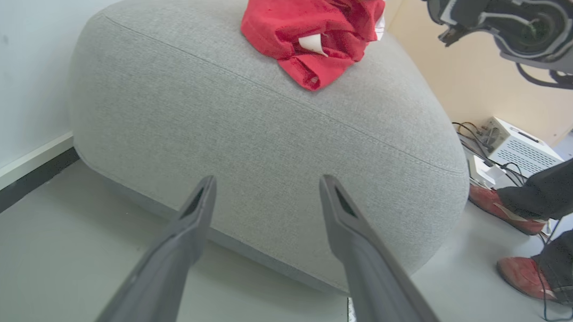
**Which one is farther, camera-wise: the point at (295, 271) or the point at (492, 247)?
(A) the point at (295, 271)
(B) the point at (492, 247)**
B

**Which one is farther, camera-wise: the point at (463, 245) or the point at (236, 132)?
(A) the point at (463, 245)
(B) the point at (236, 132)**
A

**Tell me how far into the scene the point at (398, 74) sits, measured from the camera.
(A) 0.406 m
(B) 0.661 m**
A

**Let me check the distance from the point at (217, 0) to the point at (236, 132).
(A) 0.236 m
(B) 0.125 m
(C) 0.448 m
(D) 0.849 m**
A

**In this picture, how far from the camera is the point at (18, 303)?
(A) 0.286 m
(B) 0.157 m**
A

